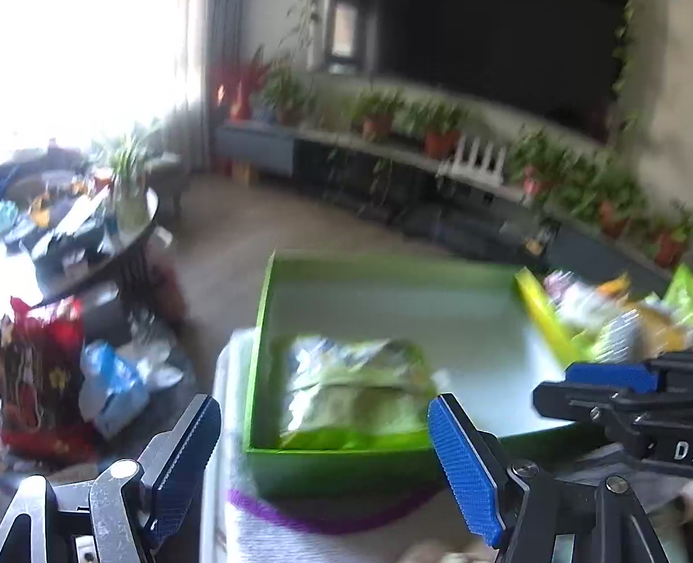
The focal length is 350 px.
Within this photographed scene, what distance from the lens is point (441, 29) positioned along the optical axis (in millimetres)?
1280

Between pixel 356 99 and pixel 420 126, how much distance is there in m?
0.324

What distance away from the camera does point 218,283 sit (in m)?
1.265

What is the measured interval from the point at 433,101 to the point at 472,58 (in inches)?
11.87

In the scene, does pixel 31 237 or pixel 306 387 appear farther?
pixel 31 237

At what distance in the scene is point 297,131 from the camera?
1.823 meters

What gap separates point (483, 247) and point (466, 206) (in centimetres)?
28.1

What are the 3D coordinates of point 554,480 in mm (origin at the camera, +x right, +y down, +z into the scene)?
(51, 46, 62)

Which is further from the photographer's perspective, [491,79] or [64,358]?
[491,79]

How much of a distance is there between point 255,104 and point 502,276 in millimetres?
2054

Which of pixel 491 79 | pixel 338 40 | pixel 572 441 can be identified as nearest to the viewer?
pixel 572 441

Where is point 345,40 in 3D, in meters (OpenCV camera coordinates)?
(0.013, -1.322, 1.577)

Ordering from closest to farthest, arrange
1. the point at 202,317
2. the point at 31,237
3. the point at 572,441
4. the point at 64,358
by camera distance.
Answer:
1. the point at 572,441
2. the point at 64,358
3. the point at 31,237
4. the point at 202,317

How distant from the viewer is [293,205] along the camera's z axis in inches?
75.07

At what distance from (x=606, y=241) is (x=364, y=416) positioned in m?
1.388

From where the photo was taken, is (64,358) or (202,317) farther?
(202,317)

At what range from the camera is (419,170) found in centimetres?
152.1

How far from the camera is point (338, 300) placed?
349 mm

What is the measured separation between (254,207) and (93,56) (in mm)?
1491

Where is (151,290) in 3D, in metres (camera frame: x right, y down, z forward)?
(-0.505, 0.016, 0.805)

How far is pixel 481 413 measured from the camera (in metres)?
0.276

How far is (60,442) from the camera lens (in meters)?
0.303

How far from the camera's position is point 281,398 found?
8.35 inches
